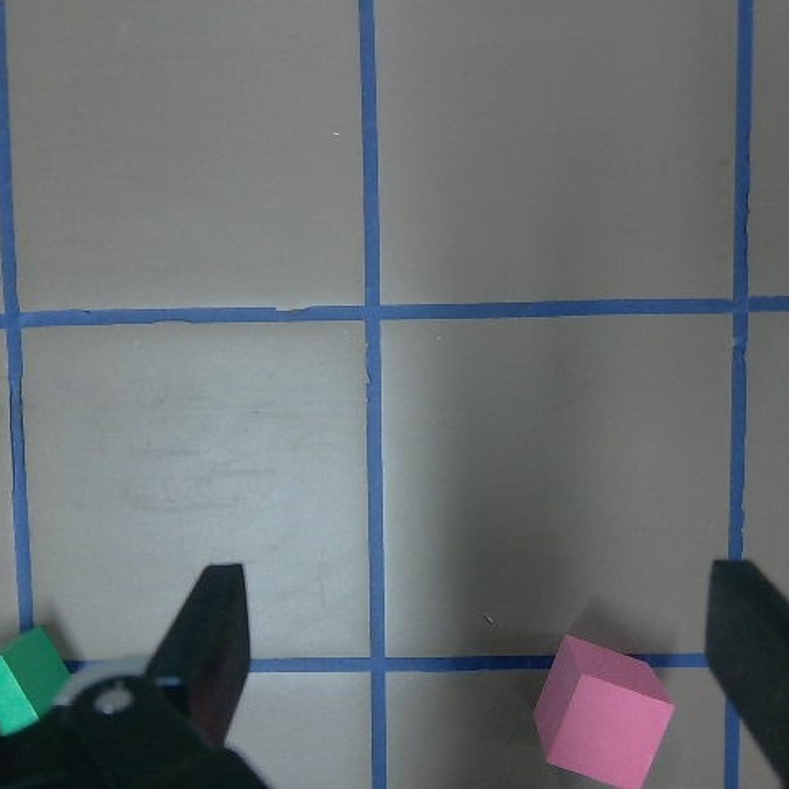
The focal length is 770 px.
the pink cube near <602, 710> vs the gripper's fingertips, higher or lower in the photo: lower
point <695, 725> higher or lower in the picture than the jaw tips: lower
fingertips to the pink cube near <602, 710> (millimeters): 351
